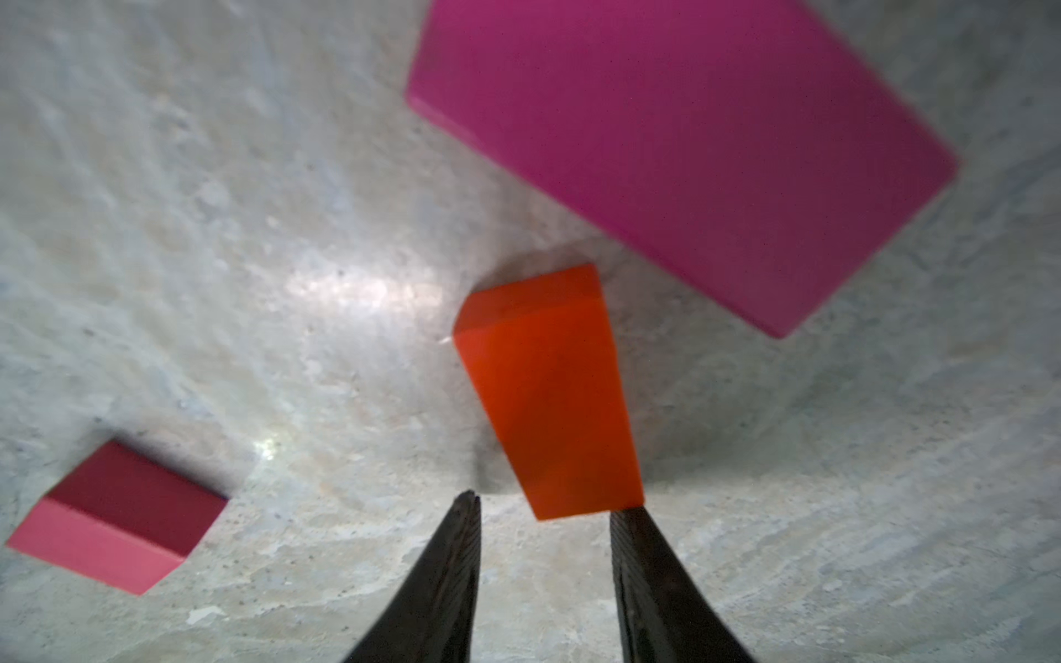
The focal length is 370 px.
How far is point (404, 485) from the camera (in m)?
0.098
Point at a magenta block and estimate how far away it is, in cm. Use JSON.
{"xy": [672, 169], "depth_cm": 5.1}
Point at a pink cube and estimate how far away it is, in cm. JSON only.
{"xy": [123, 519], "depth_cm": 8.5}
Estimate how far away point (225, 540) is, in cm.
10.8
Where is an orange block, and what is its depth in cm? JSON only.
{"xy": [532, 335], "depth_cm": 6.1}
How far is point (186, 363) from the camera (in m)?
0.078
